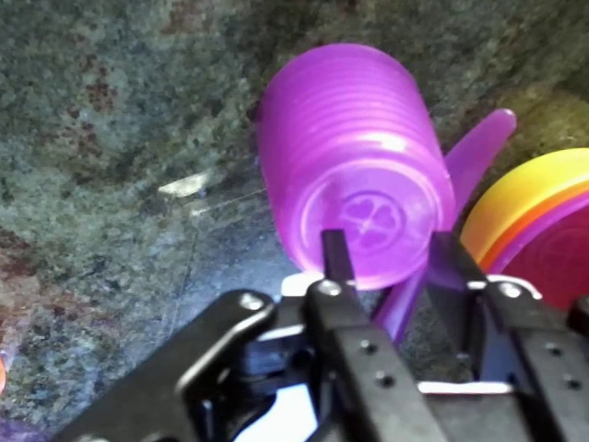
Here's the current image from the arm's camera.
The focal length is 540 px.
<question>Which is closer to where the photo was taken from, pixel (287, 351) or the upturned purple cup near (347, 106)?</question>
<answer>pixel (287, 351)</answer>
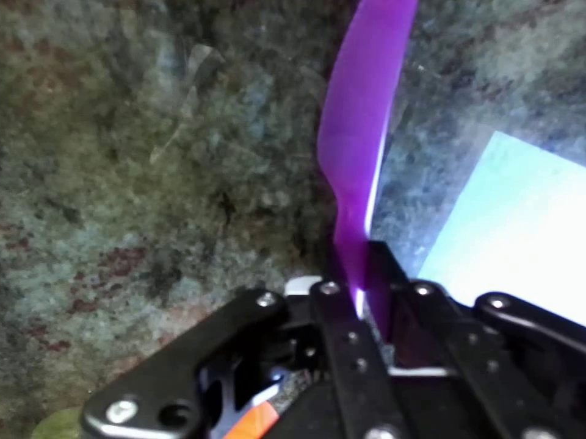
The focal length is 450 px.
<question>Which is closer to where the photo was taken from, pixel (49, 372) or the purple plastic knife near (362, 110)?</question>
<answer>purple plastic knife near (362, 110)</answer>
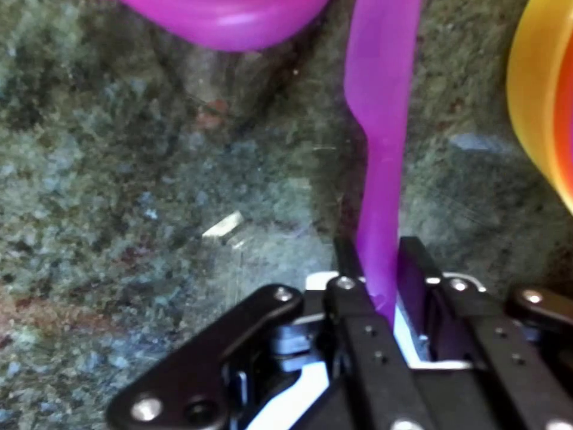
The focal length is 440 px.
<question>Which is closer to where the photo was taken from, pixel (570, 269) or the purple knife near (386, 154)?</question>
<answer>purple knife near (386, 154)</answer>
